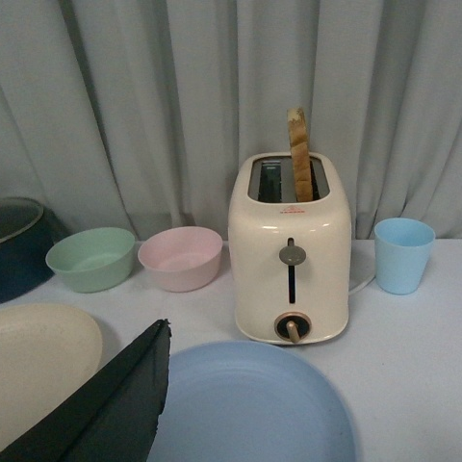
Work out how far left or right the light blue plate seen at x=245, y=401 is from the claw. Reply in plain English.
Roughly 0.042 m left.
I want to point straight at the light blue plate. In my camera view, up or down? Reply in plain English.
Camera frame says down.
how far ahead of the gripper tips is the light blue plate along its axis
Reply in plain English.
Looks like 0.166 m.
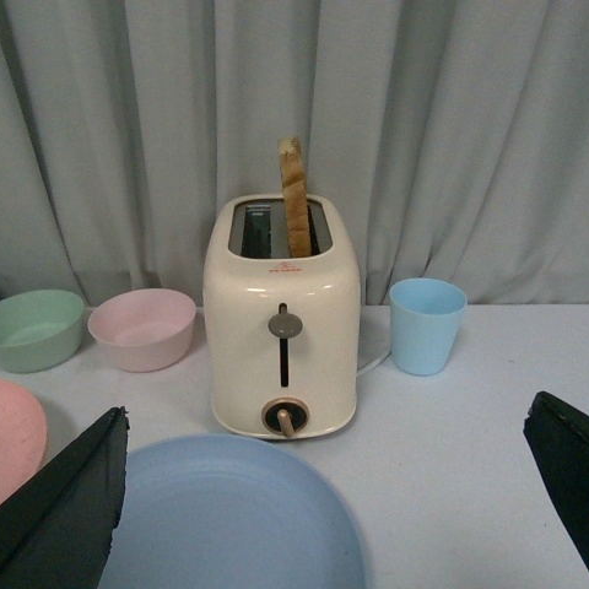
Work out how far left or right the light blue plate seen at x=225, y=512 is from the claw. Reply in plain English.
Roughly 0.042 m left.
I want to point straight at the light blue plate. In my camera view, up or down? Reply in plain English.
Camera frame says down.
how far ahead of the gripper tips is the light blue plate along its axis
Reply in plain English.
Looks like 0.166 m.
